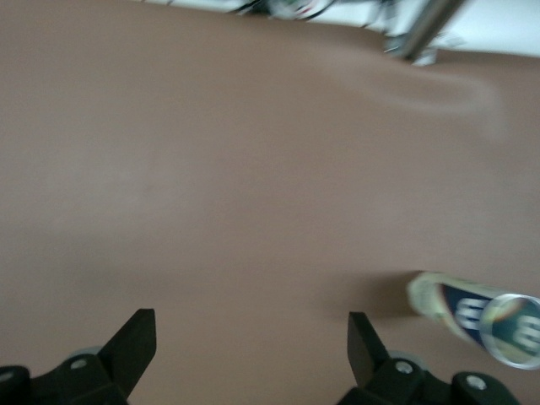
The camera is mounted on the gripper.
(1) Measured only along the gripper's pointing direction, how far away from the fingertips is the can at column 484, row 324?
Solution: The can at column 484, row 324: 17.5 cm.
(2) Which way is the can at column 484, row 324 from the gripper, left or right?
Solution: Right, as far as I can tell.
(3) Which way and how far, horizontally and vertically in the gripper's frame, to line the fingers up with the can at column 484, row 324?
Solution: Move 23.6 cm to the right and 7.9 cm down.
